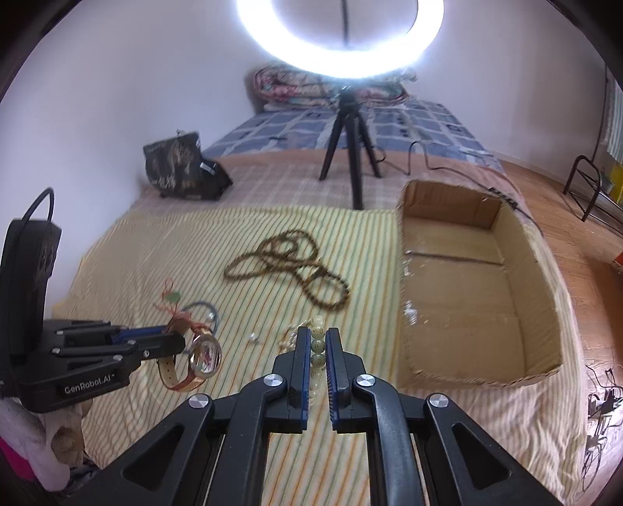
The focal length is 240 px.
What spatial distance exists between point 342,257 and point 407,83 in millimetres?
1009

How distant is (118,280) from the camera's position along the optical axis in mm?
326

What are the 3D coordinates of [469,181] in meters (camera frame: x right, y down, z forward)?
(0.331, -0.191, 0.406)

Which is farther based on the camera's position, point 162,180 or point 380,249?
point 162,180

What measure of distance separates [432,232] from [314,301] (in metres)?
0.193

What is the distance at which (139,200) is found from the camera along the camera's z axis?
20.33 inches

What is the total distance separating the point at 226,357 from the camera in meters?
0.234

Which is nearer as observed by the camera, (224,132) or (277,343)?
(277,343)

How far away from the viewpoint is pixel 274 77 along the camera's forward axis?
838 millimetres

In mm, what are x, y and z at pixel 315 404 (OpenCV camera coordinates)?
(2, 123, 196)

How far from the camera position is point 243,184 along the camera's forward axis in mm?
468

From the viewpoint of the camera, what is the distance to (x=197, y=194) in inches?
17.15

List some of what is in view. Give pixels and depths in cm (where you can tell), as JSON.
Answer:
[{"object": "pale green bead bracelet", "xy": [317, 346]}, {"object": "cardboard box", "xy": [467, 280], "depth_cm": 25.1}, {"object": "ring-light tripod", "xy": [350, 156]}]

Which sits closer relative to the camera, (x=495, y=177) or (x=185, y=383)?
(x=185, y=383)

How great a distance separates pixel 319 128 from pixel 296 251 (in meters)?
0.594

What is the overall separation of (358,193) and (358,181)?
1.9 cm

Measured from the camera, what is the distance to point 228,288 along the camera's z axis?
0.293 metres

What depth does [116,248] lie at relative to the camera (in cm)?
38.7
